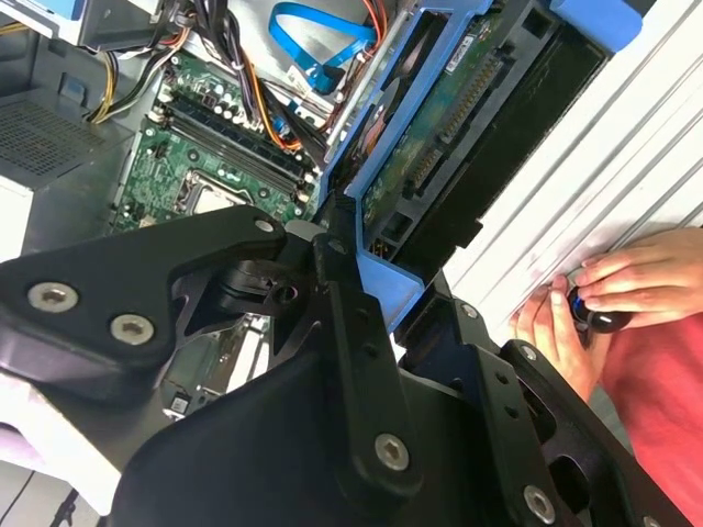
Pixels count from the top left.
Q: Give the 3D distance separating point x=298, y=54 and point x=363, y=172.
A: around 107 millimeters
Q: how far behind point x=101, y=419, depth-wise, is point x=363, y=172?
A: around 93 millimeters
Q: Is it point x=476, y=466 or point x=592, y=209 that's farther from the camera?
A: point x=592, y=209
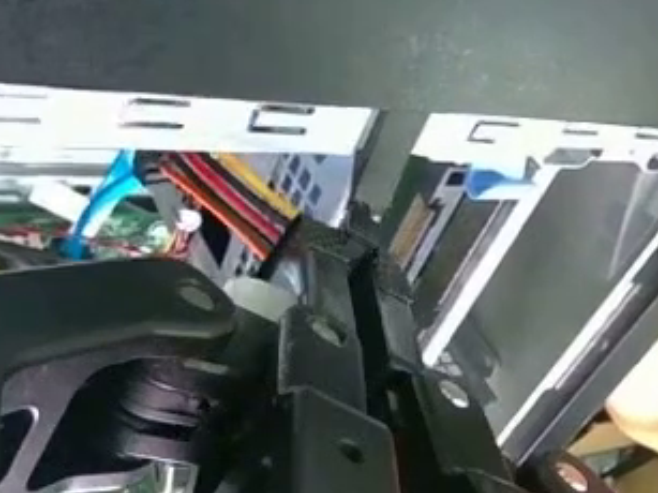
Q: Give the 3D distance separating point x=498, y=466 and point x=361, y=296.
A: around 45 millimeters
Q: how far behind point x=213, y=464, depth-wise, is point x=361, y=296?
A: around 36 millimeters
Q: Is it point x=71, y=436 or point x=626, y=303 that's farther from the camera?
A: point x=626, y=303
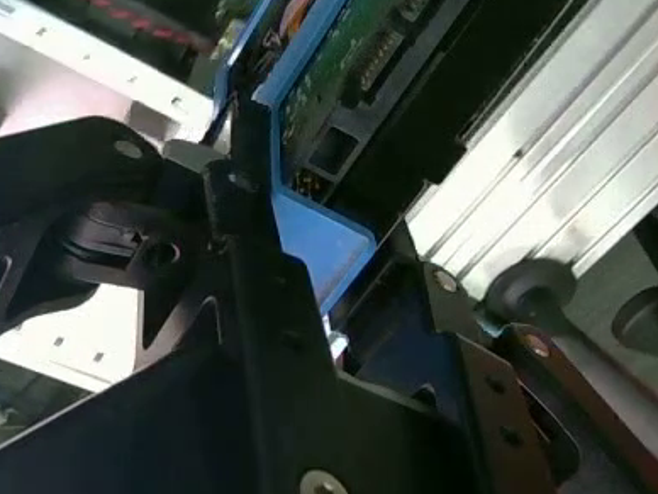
Q: Give the 3D distance separating point x=614, y=190 and point x=243, y=272.
A: around 557 millimeters
Q: how far behind point x=333, y=72, depth-wise, is point x=614, y=190?
A: around 457 millimeters
Q: Is it point x=633, y=263 or point x=446, y=326 that's farther from the camera?
A: point x=633, y=263
